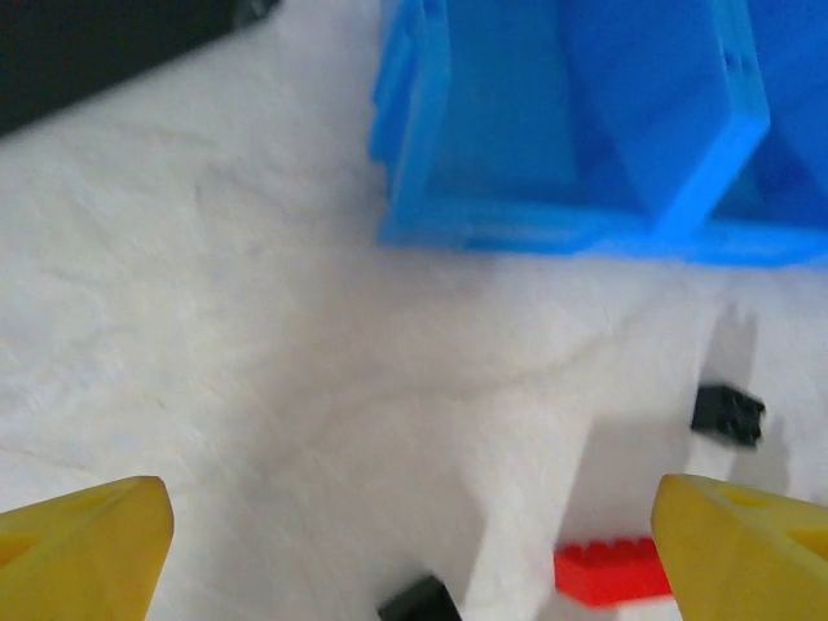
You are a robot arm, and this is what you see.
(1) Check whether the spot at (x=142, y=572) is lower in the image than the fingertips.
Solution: yes
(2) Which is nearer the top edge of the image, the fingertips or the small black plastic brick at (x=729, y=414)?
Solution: the small black plastic brick at (x=729, y=414)
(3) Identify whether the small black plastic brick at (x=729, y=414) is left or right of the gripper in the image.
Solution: right
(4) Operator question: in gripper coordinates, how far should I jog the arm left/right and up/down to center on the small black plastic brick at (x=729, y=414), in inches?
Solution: right 7.5 in; down 4.4 in
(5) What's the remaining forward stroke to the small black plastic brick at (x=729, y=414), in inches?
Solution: 6.7 in
